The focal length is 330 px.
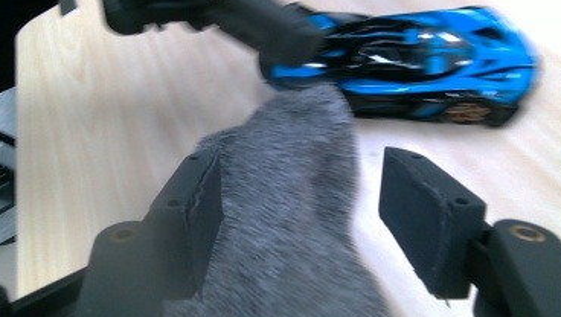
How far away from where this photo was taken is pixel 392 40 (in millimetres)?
179

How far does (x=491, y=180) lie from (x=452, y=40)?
0.08 metres

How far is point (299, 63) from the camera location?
136 mm

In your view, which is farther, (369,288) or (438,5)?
(438,5)

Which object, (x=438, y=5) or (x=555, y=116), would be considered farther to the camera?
(x=438, y=5)

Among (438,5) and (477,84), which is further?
(438,5)

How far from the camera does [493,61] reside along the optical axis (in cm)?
17.3

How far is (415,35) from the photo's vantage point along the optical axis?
17.8cm

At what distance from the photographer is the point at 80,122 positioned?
0.894 ft

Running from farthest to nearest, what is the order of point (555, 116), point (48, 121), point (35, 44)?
point (35, 44)
point (48, 121)
point (555, 116)

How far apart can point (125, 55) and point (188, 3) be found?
0.722 feet

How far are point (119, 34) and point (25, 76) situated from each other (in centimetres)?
20.8

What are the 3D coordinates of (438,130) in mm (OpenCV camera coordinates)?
(87, -16, 185)

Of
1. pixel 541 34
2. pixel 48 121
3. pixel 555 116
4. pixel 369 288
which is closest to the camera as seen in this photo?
pixel 369 288

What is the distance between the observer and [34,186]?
0.25 meters

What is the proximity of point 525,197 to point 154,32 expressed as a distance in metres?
0.31

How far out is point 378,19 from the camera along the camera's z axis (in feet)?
0.63

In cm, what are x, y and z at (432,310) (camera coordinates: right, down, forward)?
(6.6, 6.6, 14.6)

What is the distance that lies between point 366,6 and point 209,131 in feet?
0.49

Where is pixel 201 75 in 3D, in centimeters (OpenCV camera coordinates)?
(-6.2, -6.6, 25.9)

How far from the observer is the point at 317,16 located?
0.21 meters

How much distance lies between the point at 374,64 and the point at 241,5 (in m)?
0.09

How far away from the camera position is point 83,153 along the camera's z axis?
253mm
